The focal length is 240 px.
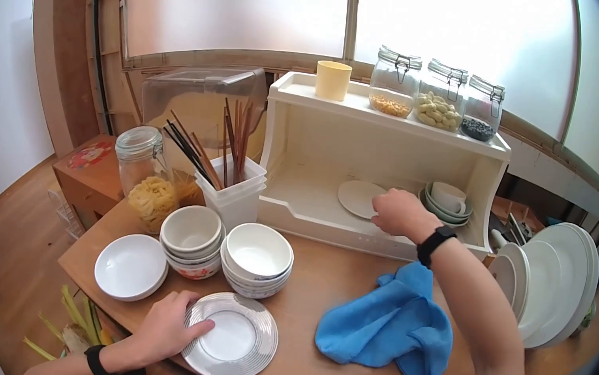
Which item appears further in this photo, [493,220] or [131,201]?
[493,220]

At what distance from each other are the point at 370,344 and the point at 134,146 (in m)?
0.52

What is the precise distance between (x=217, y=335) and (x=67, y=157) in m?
1.16

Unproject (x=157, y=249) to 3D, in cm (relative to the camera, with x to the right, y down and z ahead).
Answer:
(-25.7, 11.7, 38.1)

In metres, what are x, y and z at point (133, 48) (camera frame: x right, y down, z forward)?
(-0.662, -0.577, 0.698)

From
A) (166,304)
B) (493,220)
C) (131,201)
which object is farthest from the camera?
(493,220)

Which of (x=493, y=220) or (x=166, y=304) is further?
(x=493, y=220)

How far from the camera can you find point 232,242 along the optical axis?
412 mm

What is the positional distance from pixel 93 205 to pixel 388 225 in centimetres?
104.6

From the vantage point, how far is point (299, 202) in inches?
22.05

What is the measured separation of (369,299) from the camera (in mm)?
342

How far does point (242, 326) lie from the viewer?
32.3 centimetres

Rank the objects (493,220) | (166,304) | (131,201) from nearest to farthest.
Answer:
(166,304) → (131,201) → (493,220)

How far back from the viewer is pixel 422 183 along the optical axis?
0.64m

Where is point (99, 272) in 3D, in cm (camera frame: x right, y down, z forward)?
(-34.4, 15.4, 29.7)

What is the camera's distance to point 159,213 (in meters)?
0.43

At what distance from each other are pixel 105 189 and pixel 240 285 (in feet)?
2.31

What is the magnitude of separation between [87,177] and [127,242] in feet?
2.07

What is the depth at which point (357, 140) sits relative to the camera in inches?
24.81

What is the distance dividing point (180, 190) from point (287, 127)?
32.6cm

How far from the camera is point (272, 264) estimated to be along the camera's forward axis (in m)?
0.38

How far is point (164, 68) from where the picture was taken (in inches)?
26.08
